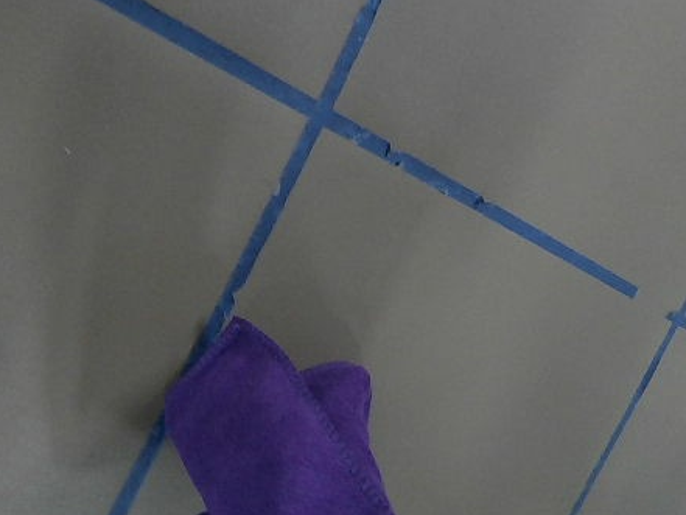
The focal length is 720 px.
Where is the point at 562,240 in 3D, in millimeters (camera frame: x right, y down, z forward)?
(151, -12, 499)

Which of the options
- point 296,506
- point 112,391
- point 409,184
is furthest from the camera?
point 409,184

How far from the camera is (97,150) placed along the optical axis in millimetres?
318

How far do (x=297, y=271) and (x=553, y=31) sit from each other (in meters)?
0.212

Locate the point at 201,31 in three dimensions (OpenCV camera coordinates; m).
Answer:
(-0.064, -0.102, 0.325)

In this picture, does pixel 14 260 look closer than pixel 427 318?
Yes

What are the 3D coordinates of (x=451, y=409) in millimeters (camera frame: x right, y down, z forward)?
(74, 104, 495)

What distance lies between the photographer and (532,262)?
49.1 centimetres

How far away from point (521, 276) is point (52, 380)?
0.986 ft

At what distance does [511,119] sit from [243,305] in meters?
0.198

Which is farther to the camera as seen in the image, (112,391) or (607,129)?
(607,129)

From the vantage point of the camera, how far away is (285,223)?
1.245 feet

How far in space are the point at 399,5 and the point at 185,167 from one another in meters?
0.140

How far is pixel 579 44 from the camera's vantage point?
1.476 feet

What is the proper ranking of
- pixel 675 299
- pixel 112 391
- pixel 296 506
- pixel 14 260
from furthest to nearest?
1. pixel 675 299
2. pixel 112 391
3. pixel 14 260
4. pixel 296 506

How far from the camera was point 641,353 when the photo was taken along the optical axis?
0.597 meters

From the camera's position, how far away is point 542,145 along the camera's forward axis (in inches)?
18.14

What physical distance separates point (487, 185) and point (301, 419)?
210 millimetres

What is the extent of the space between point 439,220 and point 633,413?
0.306m

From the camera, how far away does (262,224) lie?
0.373m

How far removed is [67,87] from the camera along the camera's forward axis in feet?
0.995

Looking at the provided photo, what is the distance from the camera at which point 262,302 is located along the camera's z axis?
0.388 metres

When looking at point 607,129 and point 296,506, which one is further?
point 607,129
